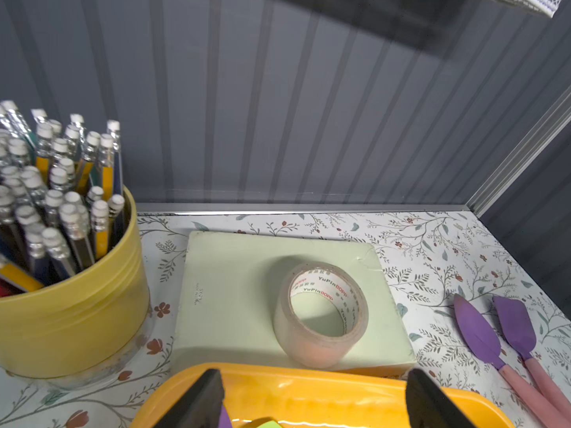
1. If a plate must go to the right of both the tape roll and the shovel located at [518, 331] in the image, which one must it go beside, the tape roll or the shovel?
The shovel
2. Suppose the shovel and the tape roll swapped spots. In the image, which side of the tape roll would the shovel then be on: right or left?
Left
